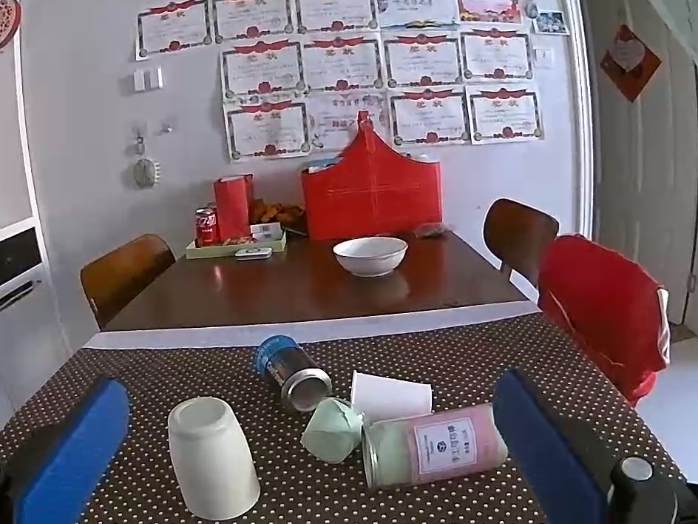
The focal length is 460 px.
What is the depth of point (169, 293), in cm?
104.1
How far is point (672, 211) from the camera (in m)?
1.78
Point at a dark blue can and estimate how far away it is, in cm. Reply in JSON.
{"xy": [291, 368], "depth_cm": 53.9}
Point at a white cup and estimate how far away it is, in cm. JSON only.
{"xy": [391, 394], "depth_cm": 47.1}
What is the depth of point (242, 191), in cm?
143.8
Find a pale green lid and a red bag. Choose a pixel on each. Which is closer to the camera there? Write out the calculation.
Pale green lid: at (333, 430), depth ≈ 43.8 cm
Red bag: at (371, 193), depth ≈ 134.7 cm
Depths: 43.8 < 134.7
Answer: pale green lid
